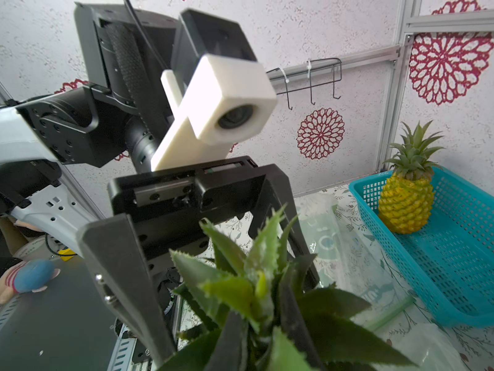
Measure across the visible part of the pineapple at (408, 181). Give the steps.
Physical size ≈ 25.2 cm
Edge pixels: (399, 233), (419, 124)
Apparent size = √((419 − 399)² + (233 − 124)²) = 111 px
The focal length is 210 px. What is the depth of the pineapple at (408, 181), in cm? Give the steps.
Depth = focal length × physical size / apparent size = 210 × 25.2 / 111 = 47.7 cm
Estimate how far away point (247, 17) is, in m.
0.505
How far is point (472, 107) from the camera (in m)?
0.472
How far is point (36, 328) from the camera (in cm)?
51.6
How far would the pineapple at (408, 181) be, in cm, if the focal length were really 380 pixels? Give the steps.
Depth = focal length × physical size / apparent size = 380 × 25.2 / 111 = 86.3 cm
